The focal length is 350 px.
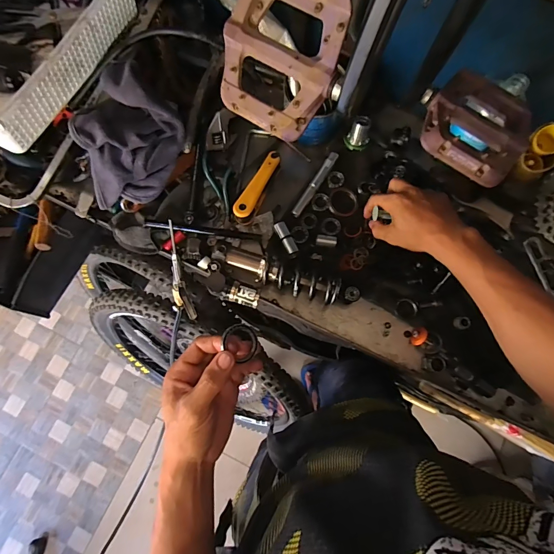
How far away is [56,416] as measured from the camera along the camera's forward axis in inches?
51.79

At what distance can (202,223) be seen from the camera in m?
0.581

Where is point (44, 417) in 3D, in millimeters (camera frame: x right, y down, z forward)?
(-868, 524, 1320)

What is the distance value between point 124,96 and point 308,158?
30.0 centimetres

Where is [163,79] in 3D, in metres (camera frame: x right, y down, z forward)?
(-0.177, -0.309, 0.552)

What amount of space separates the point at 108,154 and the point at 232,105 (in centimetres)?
28.0

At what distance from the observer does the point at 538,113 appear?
1.764 feet

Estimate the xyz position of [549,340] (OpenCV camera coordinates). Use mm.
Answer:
(278, 64, 361)

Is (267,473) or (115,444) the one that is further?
(115,444)

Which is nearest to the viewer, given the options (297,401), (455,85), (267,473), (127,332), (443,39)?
(443,39)

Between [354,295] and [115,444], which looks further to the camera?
[115,444]

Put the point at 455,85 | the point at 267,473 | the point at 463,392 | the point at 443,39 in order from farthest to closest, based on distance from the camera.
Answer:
1. the point at 463,392
2. the point at 267,473
3. the point at 455,85
4. the point at 443,39

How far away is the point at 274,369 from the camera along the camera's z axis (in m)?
0.802

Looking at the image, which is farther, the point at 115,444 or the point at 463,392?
the point at 115,444

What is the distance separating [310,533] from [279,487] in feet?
0.354

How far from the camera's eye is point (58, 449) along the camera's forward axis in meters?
1.296

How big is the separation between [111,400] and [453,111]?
1.441 m

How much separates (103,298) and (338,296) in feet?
2.023

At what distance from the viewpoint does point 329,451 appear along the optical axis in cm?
39.6

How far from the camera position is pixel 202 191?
57.0cm

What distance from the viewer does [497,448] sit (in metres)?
1.280

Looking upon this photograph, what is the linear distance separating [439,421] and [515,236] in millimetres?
980

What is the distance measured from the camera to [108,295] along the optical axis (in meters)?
0.859
